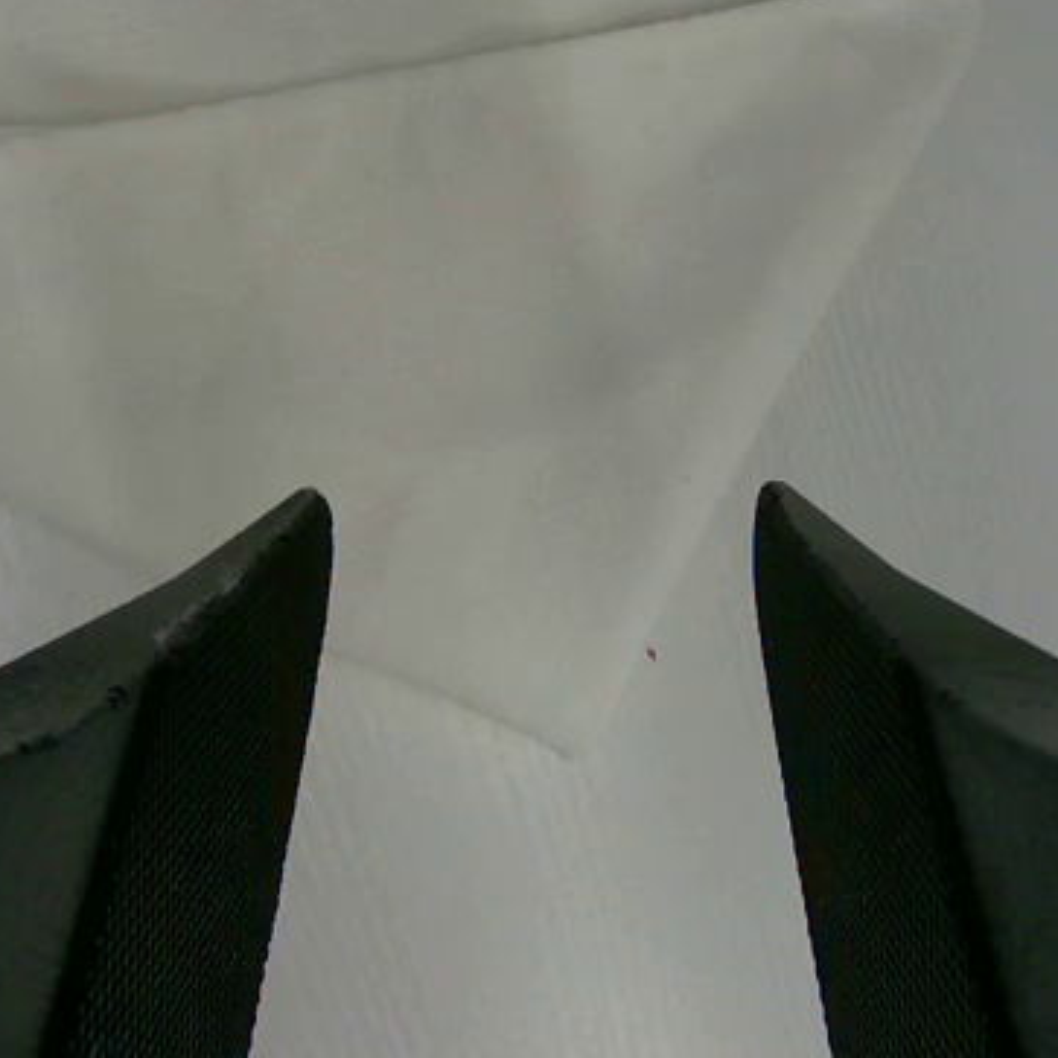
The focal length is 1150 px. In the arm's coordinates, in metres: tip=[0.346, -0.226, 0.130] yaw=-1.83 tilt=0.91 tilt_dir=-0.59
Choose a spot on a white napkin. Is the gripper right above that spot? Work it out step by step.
White napkin: pixel (499, 298)
Where the gripper would land: (336, 432)
Gap right in the image ≈ 0.039 m
Gap up in the image ≈ 0.030 m
Image right, in the arm's axes = (cos(yaw), sin(yaw)) = (cos(-1.83), sin(-1.83)) = (-0.256, -0.967)
Image up, in the arm's axes = (-sin(yaw), cos(yaw)) = (0.967, -0.256)
Move = gap right × image right + gap up × image up = 0.039 × (-0.256, -0.967) + 0.030 × (0.967, -0.256) = (0.019, -0.045) m
New position = tip + move = (0.346, -0.226) + (0.019, -0.045) = (0.365, -0.271) m
Length of the move = √(0.019² + (-0.045)²) = 0.049 m
Lined up (within 0.02 m)? 0.049 ≥ 0.02, so no
